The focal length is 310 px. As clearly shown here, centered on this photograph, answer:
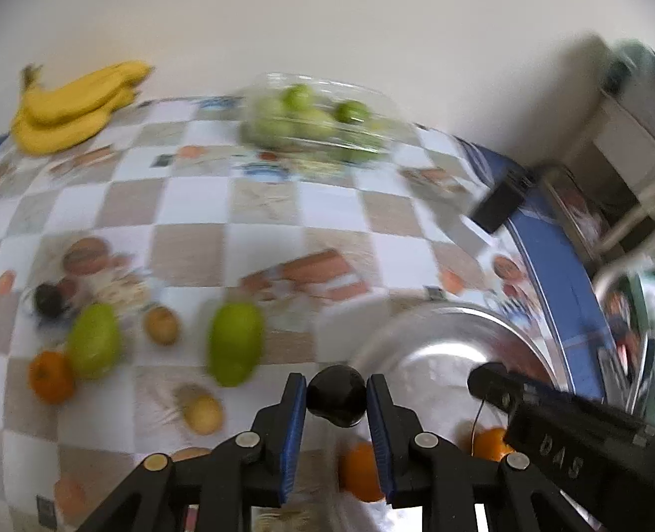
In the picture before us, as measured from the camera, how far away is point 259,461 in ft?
0.218

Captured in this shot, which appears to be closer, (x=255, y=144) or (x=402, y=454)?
(x=402, y=454)

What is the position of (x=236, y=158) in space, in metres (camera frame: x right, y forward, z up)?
(-0.097, 0.303, 0.116)

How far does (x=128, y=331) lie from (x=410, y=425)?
197mm

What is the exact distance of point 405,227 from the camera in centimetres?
30.7

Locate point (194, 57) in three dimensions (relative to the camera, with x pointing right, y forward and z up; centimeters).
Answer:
(-18.2, 32.3, 29.5)

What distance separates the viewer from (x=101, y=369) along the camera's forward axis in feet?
0.469

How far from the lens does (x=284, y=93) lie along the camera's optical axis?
0.346m

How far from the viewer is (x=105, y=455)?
130 mm

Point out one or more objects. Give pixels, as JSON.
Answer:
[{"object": "plain cream wall", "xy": [327, 16]}]

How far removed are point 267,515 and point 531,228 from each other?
490 millimetres

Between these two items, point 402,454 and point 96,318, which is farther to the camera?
point 96,318

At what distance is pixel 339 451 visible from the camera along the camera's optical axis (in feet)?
0.499

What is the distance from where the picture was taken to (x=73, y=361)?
133 millimetres

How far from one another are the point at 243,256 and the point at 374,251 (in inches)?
4.58

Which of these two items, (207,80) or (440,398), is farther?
(207,80)

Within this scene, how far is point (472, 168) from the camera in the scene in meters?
0.433

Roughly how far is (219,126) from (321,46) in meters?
0.181
